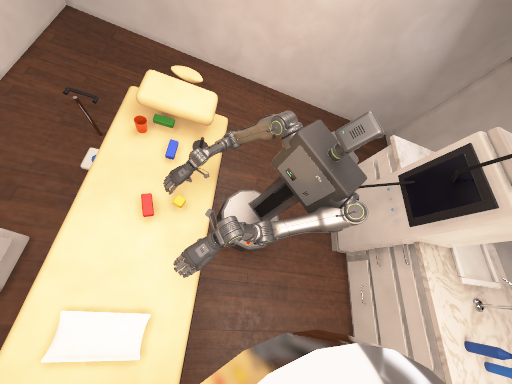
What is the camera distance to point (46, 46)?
211.9cm

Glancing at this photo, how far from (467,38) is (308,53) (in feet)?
5.720

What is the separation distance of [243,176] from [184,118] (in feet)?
3.705

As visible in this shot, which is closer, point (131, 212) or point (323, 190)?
point (323, 190)

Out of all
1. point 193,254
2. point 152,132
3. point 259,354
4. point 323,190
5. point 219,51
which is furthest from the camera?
point 219,51

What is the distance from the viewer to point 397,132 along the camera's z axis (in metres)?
3.705

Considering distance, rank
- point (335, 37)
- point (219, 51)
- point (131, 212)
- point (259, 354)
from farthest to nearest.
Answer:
point (219, 51), point (335, 37), point (131, 212), point (259, 354)

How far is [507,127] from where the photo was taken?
7.768ft

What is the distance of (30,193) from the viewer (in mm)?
1638

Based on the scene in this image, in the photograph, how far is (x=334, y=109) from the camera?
3.396 metres

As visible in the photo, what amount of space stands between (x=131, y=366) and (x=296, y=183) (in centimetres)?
113.1

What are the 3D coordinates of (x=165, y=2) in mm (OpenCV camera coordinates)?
(-994, -2082, 2280)

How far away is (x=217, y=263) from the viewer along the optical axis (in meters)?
1.951

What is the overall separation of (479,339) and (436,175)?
128.7cm

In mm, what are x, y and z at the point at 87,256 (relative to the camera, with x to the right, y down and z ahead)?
(-823, 315, 1014)

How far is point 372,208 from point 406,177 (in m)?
0.420

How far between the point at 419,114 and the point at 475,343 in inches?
124.89

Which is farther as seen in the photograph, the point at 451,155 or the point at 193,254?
the point at 451,155

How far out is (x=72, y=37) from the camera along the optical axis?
226.0 cm

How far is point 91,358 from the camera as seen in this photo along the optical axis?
2.878 feet

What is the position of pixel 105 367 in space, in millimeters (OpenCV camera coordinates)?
(-652, 760, 899)

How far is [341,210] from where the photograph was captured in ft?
3.033
